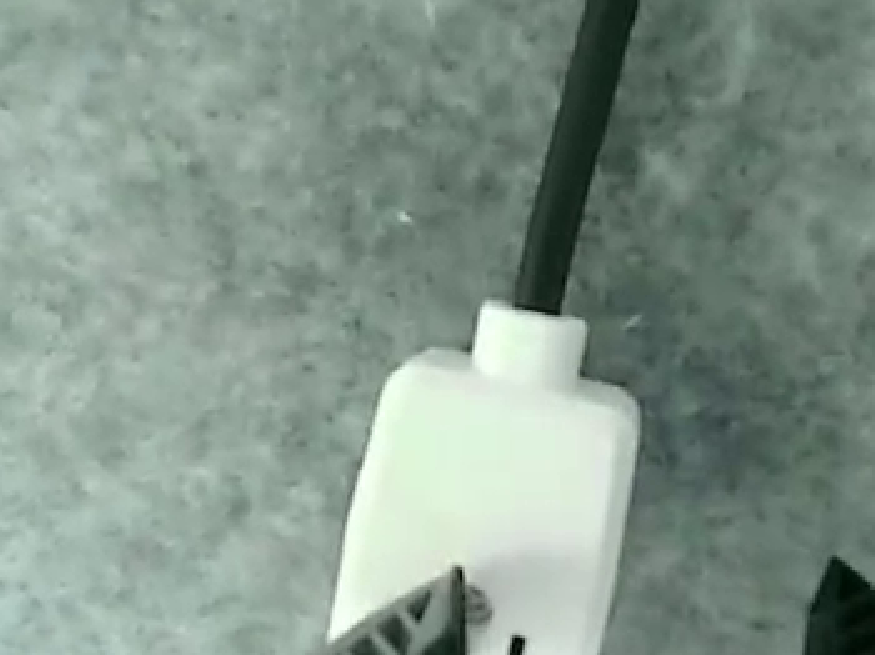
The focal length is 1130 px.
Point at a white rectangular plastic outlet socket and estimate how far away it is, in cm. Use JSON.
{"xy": [498, 466], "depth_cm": 11.2}
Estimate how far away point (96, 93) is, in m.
0.115
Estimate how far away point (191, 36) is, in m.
0.113
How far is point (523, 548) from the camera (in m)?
0.114
